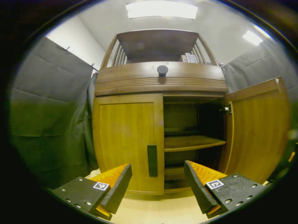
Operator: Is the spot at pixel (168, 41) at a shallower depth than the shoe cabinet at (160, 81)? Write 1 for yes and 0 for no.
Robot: 0
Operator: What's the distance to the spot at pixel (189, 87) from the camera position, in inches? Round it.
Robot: approximately 15 in
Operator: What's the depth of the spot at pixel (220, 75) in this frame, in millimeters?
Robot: approximately 362 mm
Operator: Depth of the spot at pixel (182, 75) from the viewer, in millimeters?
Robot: approximately 386 mm
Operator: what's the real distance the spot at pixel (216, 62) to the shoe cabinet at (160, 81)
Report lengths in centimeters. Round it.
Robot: approximately 35 cm
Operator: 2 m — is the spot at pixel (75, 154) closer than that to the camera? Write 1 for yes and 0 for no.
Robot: 1
